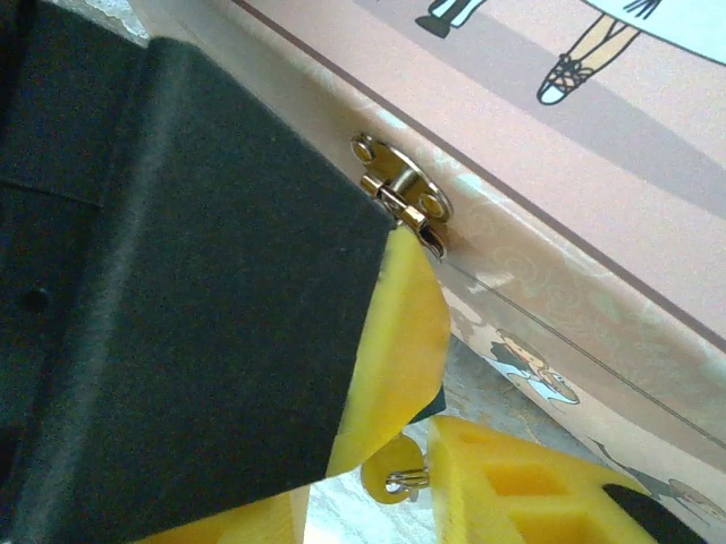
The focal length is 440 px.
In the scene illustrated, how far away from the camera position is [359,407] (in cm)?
6.7

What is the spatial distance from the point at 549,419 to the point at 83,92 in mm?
171

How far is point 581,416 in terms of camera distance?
0.128 m

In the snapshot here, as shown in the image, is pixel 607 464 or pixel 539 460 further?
pixel 607 464

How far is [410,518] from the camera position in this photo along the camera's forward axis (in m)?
0.166

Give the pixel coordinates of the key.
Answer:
(403, 479)

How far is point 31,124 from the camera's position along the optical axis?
3.9cm

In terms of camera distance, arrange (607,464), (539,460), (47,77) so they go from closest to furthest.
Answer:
1. (47,77)
2. (539,460)
3. (607,464)

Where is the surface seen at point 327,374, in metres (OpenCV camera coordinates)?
(-0.005, 0.014, 0.061)

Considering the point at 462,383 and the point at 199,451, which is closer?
the point at 199,451

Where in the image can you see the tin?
(590, 170)

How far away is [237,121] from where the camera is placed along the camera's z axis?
1.82 inches

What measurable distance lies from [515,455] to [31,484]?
0.065 m

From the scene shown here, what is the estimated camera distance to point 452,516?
2.81 inches

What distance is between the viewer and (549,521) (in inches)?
2.33

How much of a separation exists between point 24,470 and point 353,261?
41 millimetres

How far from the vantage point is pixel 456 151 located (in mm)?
68

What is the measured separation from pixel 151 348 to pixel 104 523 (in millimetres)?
18

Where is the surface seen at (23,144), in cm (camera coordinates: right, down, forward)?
(-3.1, -1.1, 3.9)
